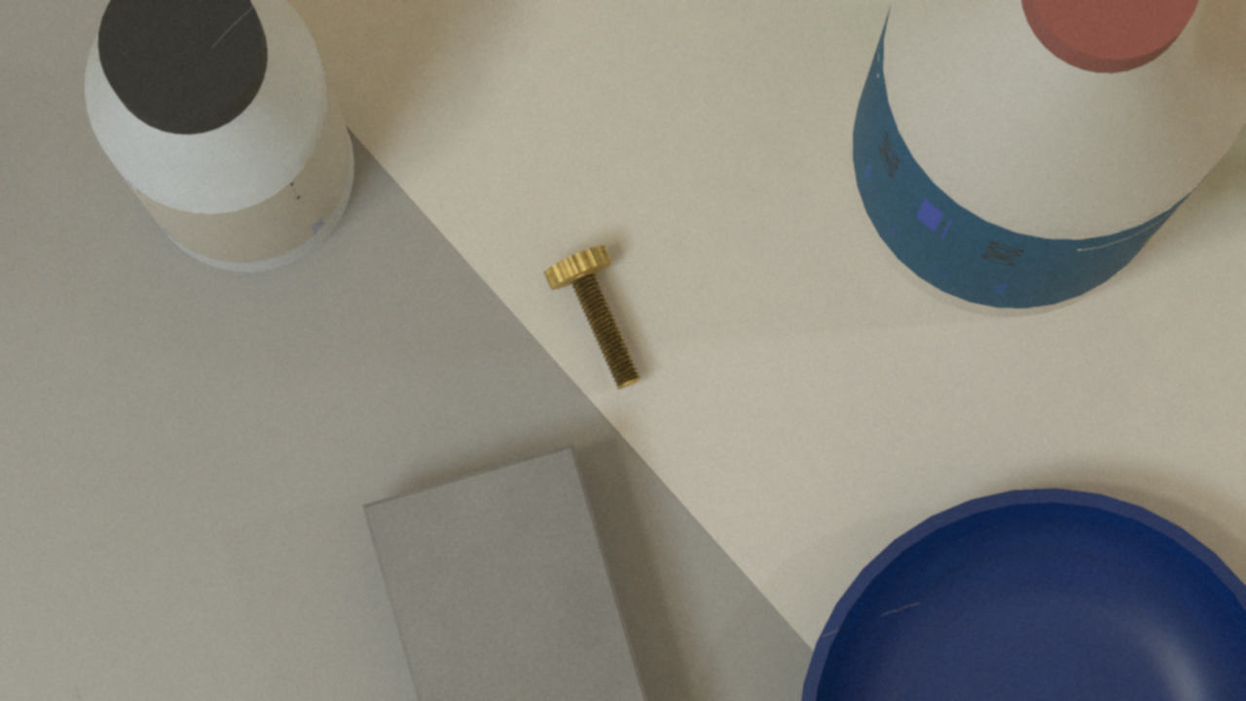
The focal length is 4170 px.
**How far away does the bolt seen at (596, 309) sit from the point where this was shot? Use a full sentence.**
The camera sees the bolt seen at (596, 309) at a depth of 89.0 cm.

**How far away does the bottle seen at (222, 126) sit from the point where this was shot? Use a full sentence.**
The camera sees the bottle seen at (222, 126) at a depth of 77.2 cm.

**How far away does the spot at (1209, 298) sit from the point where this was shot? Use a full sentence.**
The camera sees the spot at (1209, 298) at a depth of 90.0 cm.

